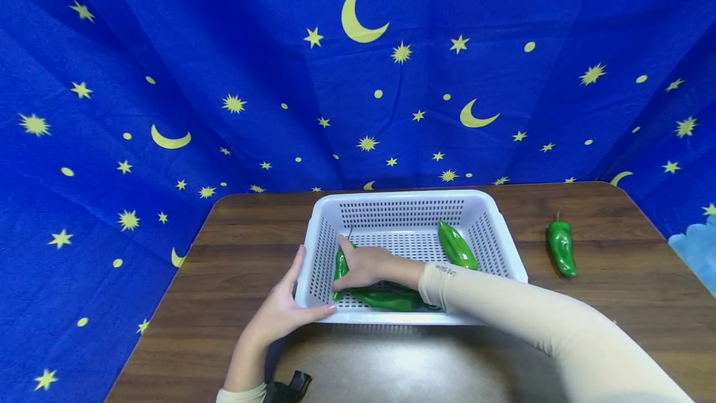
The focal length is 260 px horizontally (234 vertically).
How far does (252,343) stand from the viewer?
358 millimetres

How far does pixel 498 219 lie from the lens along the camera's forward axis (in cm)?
46.2

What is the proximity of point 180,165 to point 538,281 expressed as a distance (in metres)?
0.79

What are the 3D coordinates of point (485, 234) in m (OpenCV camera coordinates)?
(0.234, 0.067, 0.492)

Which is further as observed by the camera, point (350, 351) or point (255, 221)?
point (255, 221)

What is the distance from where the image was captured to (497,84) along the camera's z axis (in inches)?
17.80

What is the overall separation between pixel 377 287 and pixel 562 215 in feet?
1.44

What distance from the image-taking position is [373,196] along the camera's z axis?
0.55 metres

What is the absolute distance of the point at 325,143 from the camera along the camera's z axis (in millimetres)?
549

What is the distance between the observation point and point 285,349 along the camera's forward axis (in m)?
0.45

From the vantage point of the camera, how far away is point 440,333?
0.45 metres

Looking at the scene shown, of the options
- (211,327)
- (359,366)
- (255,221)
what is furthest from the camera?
(255,221)

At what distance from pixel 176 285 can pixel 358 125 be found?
528mm

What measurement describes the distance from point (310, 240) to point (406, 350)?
0.26m

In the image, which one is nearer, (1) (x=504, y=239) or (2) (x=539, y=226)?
(1) (x=504, y=239)

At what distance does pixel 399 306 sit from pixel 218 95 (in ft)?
1.69

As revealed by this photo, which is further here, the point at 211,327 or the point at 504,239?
the point at 211,327

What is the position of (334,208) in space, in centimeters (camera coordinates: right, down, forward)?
(-5.2, 1.5, 54.4)

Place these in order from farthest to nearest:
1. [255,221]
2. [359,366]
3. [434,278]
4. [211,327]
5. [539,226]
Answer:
[255,221], [539,226], [211,327], [359,366], [434,278]

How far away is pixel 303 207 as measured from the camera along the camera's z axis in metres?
0.69

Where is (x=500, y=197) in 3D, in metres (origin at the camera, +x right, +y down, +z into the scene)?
(0.340, -0.012, 0.639)

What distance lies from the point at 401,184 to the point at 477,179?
0.597ft

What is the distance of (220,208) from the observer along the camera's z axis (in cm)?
71.2
